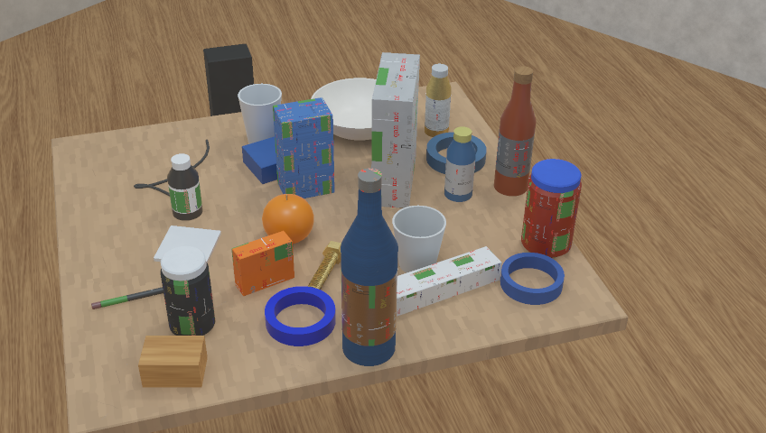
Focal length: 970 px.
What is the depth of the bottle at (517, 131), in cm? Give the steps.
True size: about 5.7 cm
Endpoints: (500, 129), (534, 133)
Size in pixels = sqrt((534 - 500)^2 + (133 - 129)^2) = 34 px
Distance = focal length * true size / size in pixels = 970 * 5.7 / 34 = 162.6 cm
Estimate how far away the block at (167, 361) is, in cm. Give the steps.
True size: about 8.9 cm
Endpoints: (139, 361), (206, 361)
Size in pixels = 206 - 139 = 67 px
Distance = focal length * true size / size in pixels = 970 * 8.9 / 67 = 128.9 cm
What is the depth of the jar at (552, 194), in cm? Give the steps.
True size: about 15.1 cm
Endpoints: (543, 253), (558, 160)
Size in pixels = sqrt((558 - 543)^2 + (253 - 160)^2) = 94 px
Distance = focal length * true size / size in pixels = 970 * 15.1 / 94 = 155.8 cm
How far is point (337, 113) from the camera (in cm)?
188.4
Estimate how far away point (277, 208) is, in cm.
153.1
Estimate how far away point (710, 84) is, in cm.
385.1
